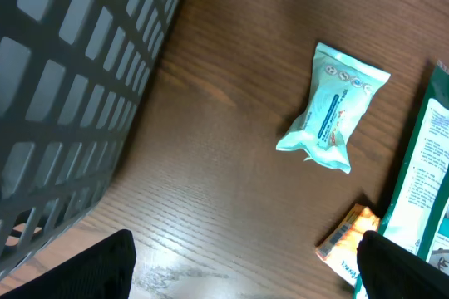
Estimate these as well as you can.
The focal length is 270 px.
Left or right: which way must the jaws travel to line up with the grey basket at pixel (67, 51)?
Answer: To bring the tool in line with the grey basket at pixel (67, 51), nudge it left.
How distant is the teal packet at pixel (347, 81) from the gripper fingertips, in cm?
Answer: The teal packet at pixel (347, 81) sits 24.2 cm from the gripper's fingertips.
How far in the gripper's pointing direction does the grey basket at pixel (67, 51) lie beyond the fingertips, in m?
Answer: Measured along the approach axis, the fingertips are short of the grey basket at pixel (67, 51) by 0.052 m.
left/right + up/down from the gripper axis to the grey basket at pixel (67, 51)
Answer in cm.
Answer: The alignment correction needed for the grey basket at pixel (67, 51) in gripper coordinates is 7.6 cm left and 6.0 cm up.
